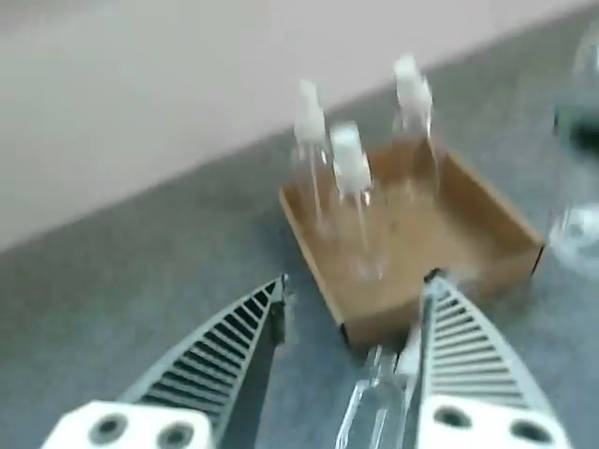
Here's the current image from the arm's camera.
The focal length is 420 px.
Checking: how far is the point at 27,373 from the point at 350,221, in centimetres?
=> It's about 30.3cm.
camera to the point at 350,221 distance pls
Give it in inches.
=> It's roughly 12.1in from the lens.
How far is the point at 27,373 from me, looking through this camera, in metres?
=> Approximately 0.361m.
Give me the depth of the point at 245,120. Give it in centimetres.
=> Estimated at 49.2cm.
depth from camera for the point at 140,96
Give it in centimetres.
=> Around 43.2cm.
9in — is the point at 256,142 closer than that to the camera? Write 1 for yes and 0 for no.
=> 0
